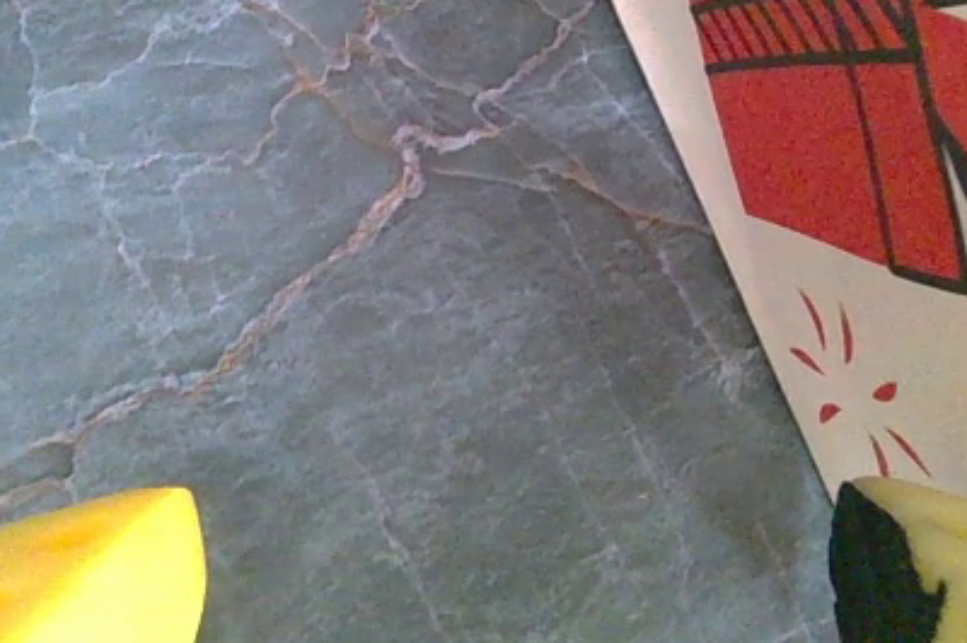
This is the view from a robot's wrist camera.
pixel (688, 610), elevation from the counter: 0.0cm.
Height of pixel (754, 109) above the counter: 2.4cm.
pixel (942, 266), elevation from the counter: 4.4cm.
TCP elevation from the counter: 2.4cm.
